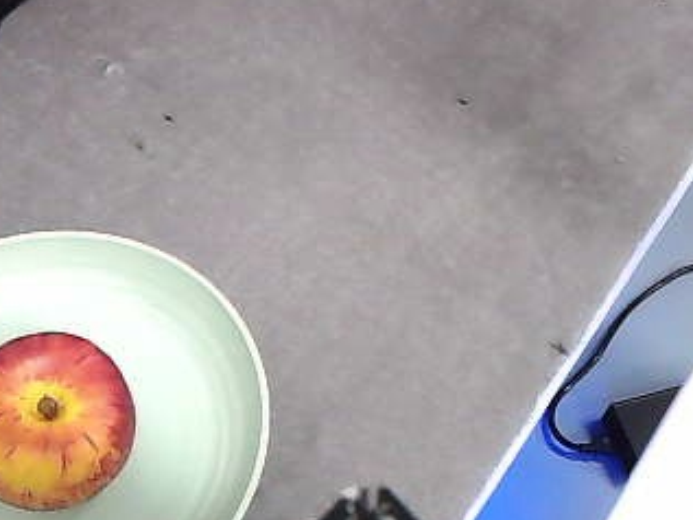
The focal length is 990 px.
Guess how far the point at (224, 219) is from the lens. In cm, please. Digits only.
52.6
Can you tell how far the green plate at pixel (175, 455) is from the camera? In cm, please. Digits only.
45.1
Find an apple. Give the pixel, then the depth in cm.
(47, 422), 41.9 centimetres
